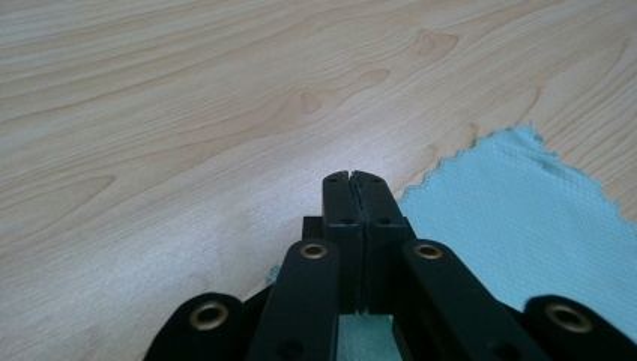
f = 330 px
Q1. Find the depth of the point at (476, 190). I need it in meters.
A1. Approx. 0.172 m

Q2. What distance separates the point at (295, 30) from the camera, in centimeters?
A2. Approx. 21.0 cm

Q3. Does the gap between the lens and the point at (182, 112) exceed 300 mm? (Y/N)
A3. N

